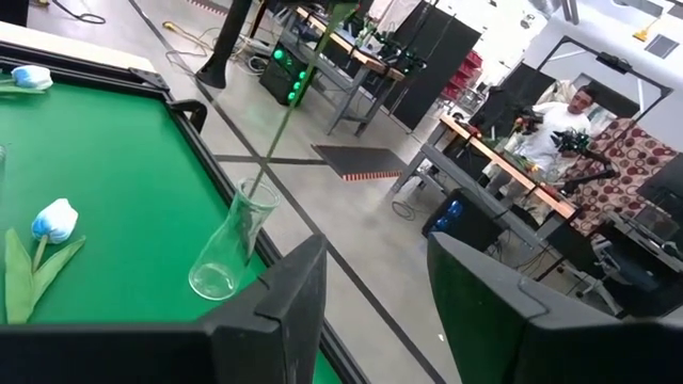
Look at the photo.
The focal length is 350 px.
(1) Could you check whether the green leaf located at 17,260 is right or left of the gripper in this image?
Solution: left
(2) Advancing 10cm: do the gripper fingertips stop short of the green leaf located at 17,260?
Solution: yep
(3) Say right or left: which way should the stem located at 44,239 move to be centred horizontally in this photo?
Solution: right
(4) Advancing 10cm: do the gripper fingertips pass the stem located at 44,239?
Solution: nope
